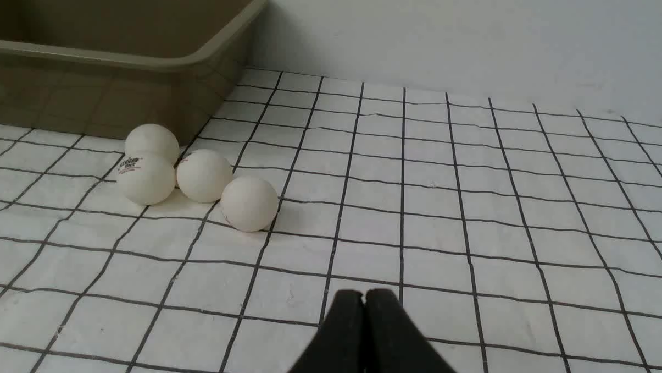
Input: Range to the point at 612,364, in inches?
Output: ~11 inches
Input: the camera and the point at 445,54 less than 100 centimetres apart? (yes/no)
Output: yes
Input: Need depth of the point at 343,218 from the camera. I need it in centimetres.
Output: ~38 centimetres
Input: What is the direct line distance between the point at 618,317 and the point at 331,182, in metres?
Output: ~0.23 metres
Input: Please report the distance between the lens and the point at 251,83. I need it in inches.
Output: ~22 inches
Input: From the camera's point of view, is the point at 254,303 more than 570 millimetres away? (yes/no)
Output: no
